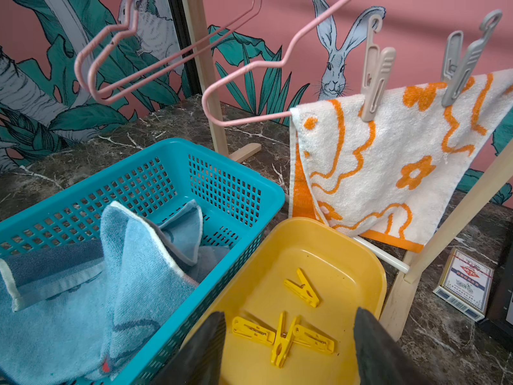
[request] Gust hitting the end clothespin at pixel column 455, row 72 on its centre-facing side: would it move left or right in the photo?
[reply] right
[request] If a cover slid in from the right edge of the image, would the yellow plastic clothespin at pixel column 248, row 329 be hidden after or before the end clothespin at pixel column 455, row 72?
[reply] after
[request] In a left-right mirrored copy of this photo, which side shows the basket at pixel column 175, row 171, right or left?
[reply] right
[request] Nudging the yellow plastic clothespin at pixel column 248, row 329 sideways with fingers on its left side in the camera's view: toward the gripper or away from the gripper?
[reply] toward the gripper
